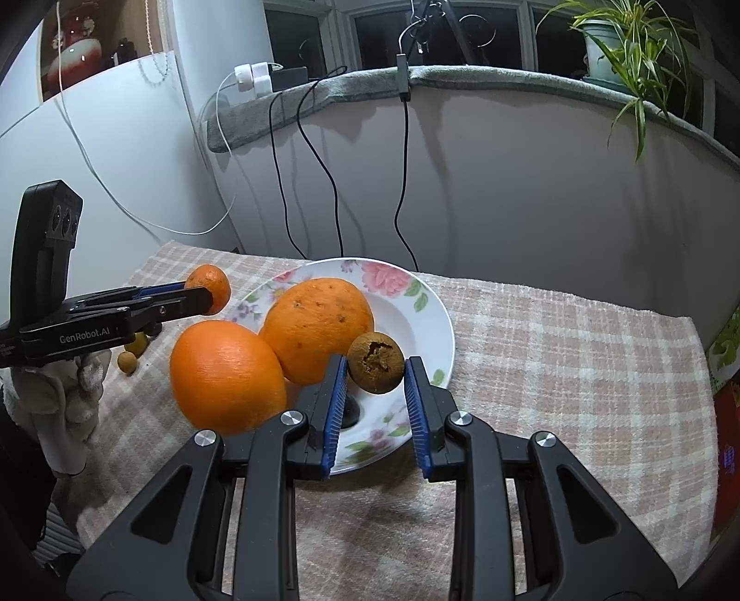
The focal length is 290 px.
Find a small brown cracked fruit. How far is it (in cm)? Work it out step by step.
Position in the image: (375, 363)
Opposite edges: (375, 332), (375, 394)
Size in the image = 394 - 332 = 62 px
Physical size ≈ 2.6 cm
Depth = focal length * physical size / size in the image = 290 * 2.6 / 62 = 12.2 cm
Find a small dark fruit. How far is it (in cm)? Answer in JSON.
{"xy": [350, 412], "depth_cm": 16.1}
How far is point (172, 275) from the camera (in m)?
0.349
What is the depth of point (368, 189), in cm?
42.8
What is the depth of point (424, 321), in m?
0.193
